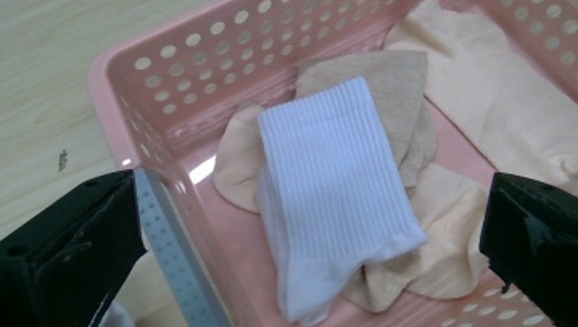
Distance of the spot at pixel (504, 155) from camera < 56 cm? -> yes
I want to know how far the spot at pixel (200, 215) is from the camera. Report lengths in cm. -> It's about 21.6 cm away.
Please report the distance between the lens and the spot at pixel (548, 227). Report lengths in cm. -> I'd say 7.1 cm.
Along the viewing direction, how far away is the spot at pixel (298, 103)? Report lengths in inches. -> Somewhere near 8.5 in.
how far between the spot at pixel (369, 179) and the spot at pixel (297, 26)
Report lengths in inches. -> Roughly 4.4 in in a straight line.
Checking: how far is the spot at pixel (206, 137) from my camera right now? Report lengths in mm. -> Roughly 243 mm from the viewpoint.
